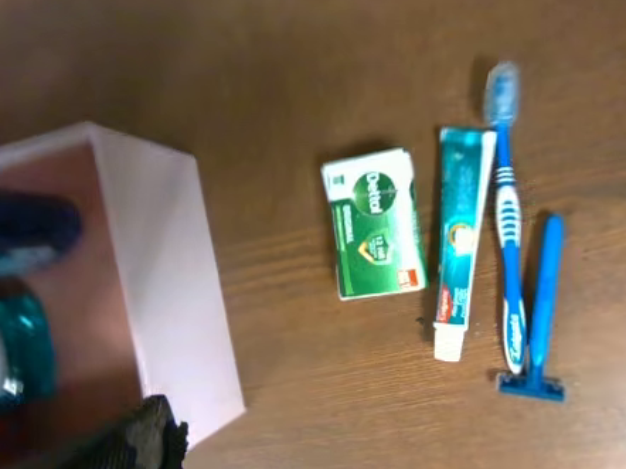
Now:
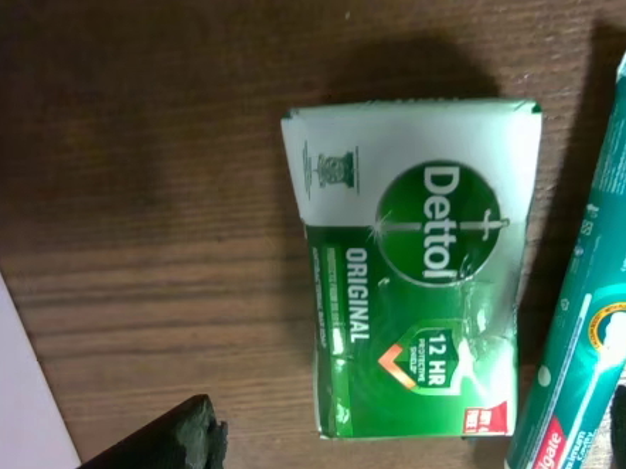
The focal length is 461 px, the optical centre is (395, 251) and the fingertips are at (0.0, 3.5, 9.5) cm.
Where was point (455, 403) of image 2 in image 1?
[391, 268]
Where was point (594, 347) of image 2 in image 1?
[451, 245]
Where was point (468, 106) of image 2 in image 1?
[379, 152]
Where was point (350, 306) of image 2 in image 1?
[346, 229]
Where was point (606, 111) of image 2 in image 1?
[441, 153]
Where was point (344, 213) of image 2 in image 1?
[341, 193]
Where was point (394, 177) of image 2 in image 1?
[357, 179]
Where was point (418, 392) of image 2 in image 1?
[375, 263]
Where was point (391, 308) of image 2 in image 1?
[361, 227]
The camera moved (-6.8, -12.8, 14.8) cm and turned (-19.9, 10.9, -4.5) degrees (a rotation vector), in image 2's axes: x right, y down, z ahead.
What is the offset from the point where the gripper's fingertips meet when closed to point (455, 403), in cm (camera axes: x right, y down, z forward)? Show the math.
Same point in image 1: (391, 268)
Lens distortion: small
With the camera's turn undone = (391, 268) rotated by (19.9, -10.9, 4.5) degrees = (304, 97)
Parallax in y = 97 - 403 = -306 px
Pixels from centre = 97 - 251 = -154 px
Depth = (focal length * move down - pixels from centre * move ahead) / parallax = (461 * (-12.8) - (-154) * 14.8) / (-306) = (-5900.8 - (-2279.2)) / (-306) = -3621.6 / (-306) = 11.8 cm
Right of the camera = (x - centre x) * depth / focal length = (455 - 395) * 11.8 / 461 = 1.5 cm
Down from the camera = (y - centre y) * depth / focal length = (403 - 251) * 11.8 / 461 = 3.9 cm
From the fingertips = (right, down, depth) - fingertips = (1.5, 3.9, 11.8) - (0.0, 3.5, 9.5) = (1.5, 0.4, 2.3) cm
Between the fingers? no
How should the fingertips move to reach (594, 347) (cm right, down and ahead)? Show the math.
Same point in image 1: (451, 245)
Lens distortion: small
With the camera's turn undone = (451, 245) rotated by (19.9, -10.9, 4.5) degrees = (370, 79)
Parallax in y = 79 - 347 = -268 px
Pixels from centre = 79 - 251 = -172 px
Depth = (focal length * move down - pixels from centre * move ahead) / parallax = (461 * (-12.8) - (-172) * 14.8) / (-268) = (-5900.8 - (-2545.6)) / (-268) = -3355.2 / (-268) = 12.5 cm
Right of the camera = (x - centre x) * depth / focal length = (594 - 395) * 12.5 / 461 = 5.4 cm
Down from the camera = (y - centre y) * depth / focal length = (347 - 251) * 12.5 / 461 = 2.6 cm
From the fingertips = (right, down, depth) - fingertips = (5.4, 2.6, 12.5) - (0.0, 3.5, 9.5) = (5.4, -0.9, 3.0) cm
Between the fingers? no
